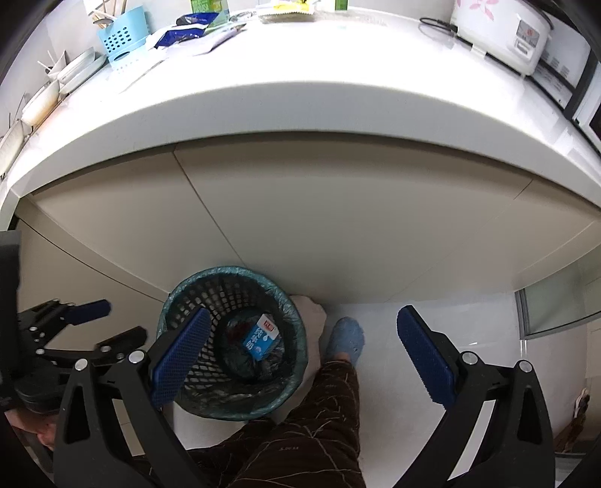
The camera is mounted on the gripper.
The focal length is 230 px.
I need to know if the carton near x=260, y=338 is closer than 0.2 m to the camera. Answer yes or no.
No.
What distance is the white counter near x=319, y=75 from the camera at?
Roughly 0.11 m.
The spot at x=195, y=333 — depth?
Roughly 0.09 m.
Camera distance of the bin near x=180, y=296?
Roughly 0.39 m.
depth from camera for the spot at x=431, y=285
Roughly 0.55 m.
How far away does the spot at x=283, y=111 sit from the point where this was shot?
Roughly 0.12 m.
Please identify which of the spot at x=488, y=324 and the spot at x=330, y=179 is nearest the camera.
The spot at x=330, y=179.
